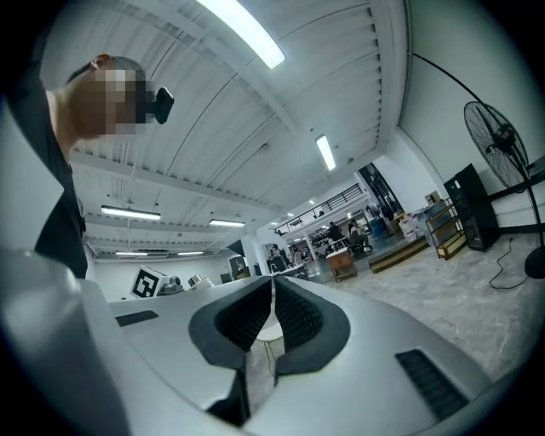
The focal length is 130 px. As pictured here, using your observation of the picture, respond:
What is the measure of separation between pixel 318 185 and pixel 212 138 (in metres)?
3.336

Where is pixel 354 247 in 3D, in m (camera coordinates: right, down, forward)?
(2.876, 1.168, 4.034)

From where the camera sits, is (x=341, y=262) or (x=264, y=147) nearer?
(x=264, y=147)

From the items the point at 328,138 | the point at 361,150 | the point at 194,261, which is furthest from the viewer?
the point at 194,261

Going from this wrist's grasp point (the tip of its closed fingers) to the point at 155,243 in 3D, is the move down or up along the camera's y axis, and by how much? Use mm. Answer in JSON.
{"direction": "down", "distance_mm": 1032}

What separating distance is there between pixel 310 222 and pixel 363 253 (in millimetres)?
2525

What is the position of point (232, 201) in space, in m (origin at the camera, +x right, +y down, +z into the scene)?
(-0.953, -0.308, 2.927)

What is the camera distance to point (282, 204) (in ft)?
15.138

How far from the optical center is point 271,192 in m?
3.555

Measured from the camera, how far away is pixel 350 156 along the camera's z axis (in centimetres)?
309.5

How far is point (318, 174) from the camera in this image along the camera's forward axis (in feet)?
11.507

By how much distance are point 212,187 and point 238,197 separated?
2.515 ft

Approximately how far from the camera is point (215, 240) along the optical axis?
4979mm

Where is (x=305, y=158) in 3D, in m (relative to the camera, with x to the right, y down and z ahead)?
(0.709, -1.242, 2.685)

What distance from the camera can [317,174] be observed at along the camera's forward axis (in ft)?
11.249

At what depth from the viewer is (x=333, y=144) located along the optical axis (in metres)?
2.483

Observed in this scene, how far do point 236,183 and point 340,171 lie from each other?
10.070 feet

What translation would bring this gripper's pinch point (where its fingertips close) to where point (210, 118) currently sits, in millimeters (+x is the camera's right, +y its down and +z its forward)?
(-783, -1260, 1195)

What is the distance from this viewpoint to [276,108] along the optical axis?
1366 millimetres

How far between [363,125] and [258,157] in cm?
239.9

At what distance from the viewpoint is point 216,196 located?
256.7 cm

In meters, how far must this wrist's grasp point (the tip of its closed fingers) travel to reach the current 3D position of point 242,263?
6.255

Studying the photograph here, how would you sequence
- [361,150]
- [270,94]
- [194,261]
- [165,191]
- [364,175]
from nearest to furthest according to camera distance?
[270,94] < [165,191] < [361,150] < [194,261] < [364,175]

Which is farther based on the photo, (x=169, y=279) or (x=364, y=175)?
(x=364, y=175)

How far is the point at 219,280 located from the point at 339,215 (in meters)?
6.341

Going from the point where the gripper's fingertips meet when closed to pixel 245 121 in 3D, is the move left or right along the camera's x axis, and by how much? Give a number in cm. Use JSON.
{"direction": "left", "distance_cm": 37.3}
